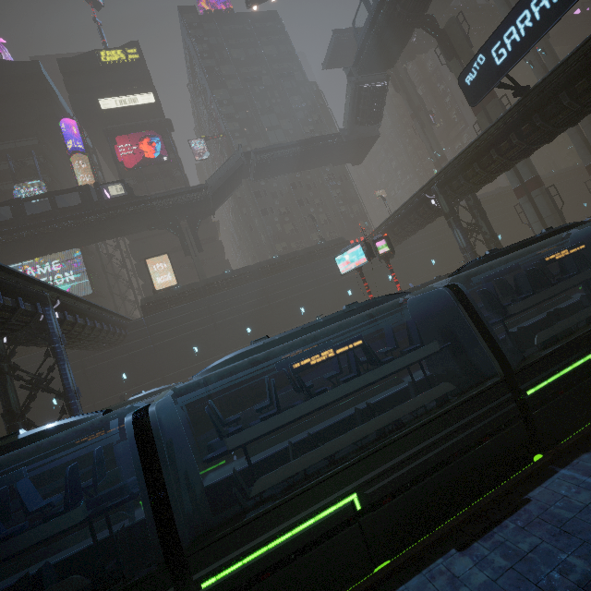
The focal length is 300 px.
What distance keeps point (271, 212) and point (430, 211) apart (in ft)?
84.1

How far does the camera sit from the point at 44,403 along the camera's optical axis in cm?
2564

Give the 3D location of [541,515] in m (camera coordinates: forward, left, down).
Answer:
(5.85, -4.87, 4.36)

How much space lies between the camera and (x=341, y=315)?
8023mm

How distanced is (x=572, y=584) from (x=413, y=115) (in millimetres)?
56395

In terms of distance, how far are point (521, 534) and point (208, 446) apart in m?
6.73

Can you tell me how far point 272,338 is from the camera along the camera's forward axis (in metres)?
7.53

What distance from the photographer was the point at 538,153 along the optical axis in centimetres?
6047

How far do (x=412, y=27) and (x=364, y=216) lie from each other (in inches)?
974

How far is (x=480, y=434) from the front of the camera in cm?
701

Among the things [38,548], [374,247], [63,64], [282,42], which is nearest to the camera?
[38,548]

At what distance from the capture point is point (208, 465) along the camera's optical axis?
11.5 metres

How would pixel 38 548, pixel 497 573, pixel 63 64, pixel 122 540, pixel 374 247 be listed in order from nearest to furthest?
pixel 497 573
pixel 122 540
pixel 38 548
pixel 374 247
pixel 63 64

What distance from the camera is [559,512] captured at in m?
5.77

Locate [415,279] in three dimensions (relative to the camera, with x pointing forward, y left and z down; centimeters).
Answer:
(3650, -1477, -200)

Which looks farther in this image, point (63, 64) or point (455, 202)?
point (63, 64)

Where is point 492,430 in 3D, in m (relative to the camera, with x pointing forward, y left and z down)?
(7.10, -4.74, 3.25)

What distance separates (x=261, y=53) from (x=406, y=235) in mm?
46653

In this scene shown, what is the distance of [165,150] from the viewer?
42188 mm

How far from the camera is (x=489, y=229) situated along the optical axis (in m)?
23.2

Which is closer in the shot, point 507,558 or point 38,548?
point 507,558

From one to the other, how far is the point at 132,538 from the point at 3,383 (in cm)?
1280

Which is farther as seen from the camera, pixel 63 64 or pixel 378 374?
pixel 63 64
